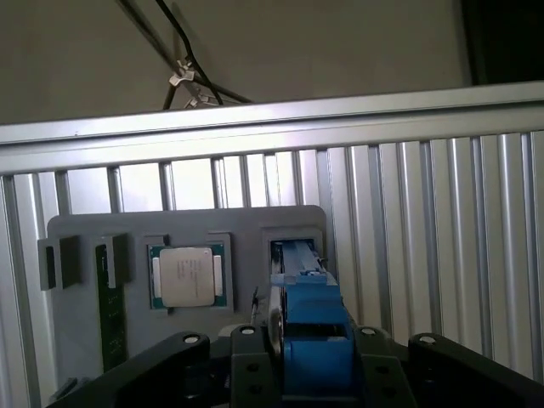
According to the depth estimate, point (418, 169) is 0.27 m from the camera.
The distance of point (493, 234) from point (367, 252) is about 0.11 m.
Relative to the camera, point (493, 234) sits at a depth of 0.27 m.
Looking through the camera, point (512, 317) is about 0.27 m away.
